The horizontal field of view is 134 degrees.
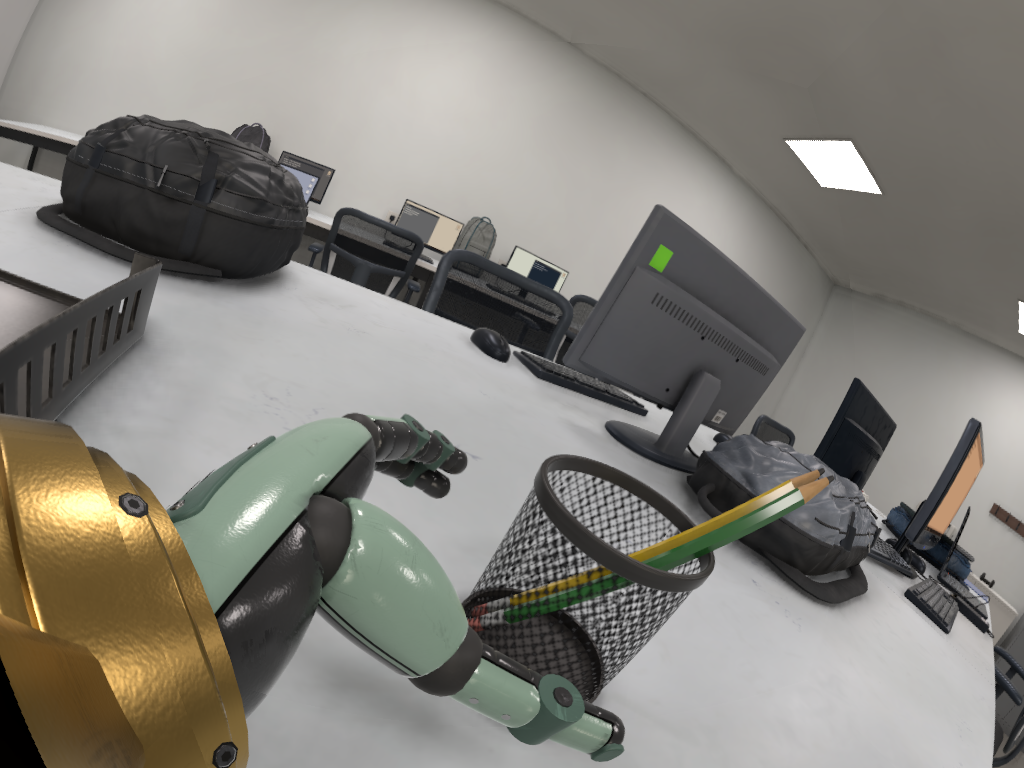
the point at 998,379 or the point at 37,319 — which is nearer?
the point at 37,319

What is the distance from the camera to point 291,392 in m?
0.326

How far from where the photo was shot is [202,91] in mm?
1946

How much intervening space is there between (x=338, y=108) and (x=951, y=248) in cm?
444.3

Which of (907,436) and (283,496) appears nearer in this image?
(283,496)

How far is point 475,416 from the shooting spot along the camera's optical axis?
18.75 inches

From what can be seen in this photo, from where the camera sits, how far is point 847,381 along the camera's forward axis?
3887mm

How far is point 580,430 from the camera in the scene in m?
0.614

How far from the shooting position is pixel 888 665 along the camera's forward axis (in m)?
0.283

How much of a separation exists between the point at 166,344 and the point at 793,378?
5.674 m

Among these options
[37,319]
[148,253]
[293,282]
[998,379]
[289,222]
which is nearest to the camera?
[37,319]

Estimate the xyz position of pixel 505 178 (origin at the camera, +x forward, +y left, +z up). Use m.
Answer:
(2.849, 0.046, 1.448)

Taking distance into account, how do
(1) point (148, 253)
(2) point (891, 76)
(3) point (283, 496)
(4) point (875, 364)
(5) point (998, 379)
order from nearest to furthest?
(3) point (283, 496) < (1) point (148, 253) < (2) point (891, 76) < (5) point (998, 379) < (4) point (875, 364)

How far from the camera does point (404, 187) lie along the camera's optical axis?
2.678m

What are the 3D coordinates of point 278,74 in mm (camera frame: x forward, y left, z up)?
(2090, 1544, 2047)

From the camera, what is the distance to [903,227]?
2.216 meters

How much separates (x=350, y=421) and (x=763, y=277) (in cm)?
471.9

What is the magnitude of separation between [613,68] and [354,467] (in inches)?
141.65

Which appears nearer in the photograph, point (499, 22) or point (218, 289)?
point (218, 289)

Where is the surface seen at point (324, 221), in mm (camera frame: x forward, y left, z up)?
(2077, 1001, 867)

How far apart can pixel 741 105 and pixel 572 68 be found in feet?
4.106

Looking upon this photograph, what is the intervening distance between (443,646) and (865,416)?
118.8cm

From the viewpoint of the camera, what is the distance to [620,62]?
251.4 centimetres
